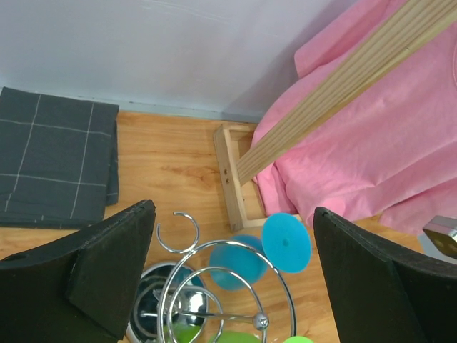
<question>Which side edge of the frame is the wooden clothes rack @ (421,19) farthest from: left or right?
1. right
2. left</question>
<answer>2</answer>
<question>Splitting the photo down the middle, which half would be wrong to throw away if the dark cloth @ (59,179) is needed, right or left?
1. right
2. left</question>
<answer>2</answer>
